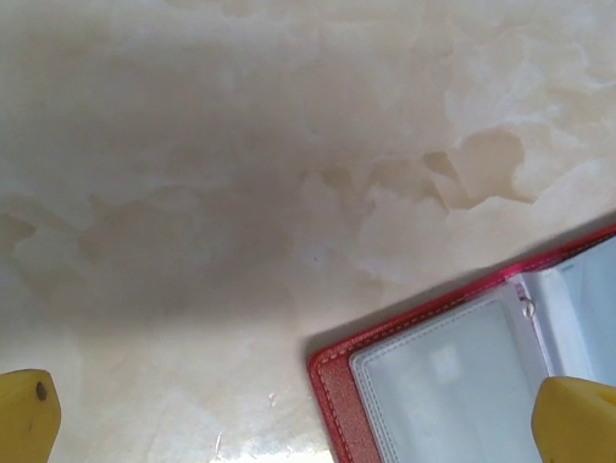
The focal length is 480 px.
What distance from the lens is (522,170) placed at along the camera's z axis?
17.2 centimetres

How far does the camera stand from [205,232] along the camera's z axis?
0.143m

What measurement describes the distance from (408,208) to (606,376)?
9.7 centimetres

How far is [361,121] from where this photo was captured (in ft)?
0.512

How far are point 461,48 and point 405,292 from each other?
86 millimetres

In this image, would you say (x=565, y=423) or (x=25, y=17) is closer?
(x=565, y=423)

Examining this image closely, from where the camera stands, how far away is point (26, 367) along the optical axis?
0.430ft

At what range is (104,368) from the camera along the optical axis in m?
0.137

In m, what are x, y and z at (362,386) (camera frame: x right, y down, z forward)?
(0.017, 0.049, 0.153)

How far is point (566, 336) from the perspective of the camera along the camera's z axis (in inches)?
6.61

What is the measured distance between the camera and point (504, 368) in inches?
6.48

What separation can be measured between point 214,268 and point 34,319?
0.052 metres

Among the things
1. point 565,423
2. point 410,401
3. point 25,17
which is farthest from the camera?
point 410,401

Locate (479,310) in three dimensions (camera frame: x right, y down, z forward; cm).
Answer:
(5.7, 2.6, 16.3)

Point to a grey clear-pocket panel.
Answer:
(459,403)

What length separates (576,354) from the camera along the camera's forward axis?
0.558ft

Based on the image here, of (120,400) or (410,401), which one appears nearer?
(120,400)

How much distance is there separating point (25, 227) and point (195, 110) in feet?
0.192
